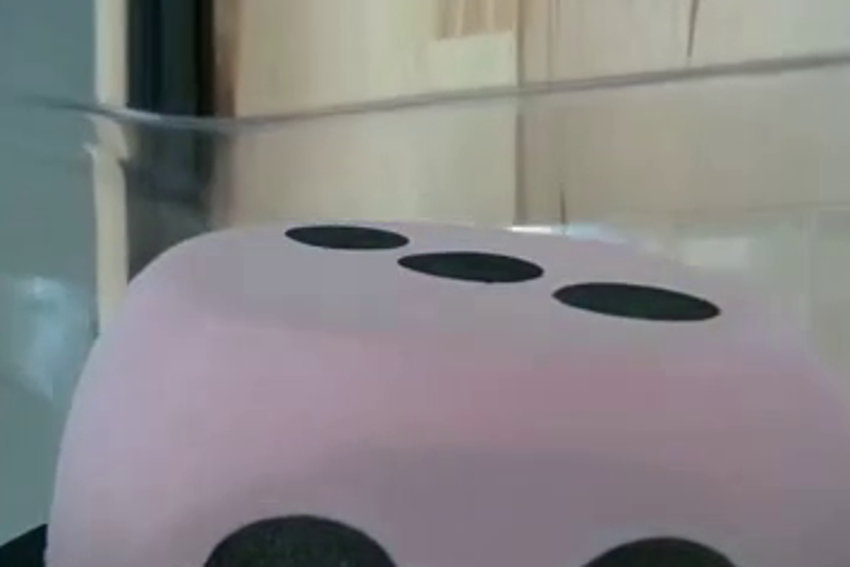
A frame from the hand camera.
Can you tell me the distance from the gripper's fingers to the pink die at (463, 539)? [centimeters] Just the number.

5.0

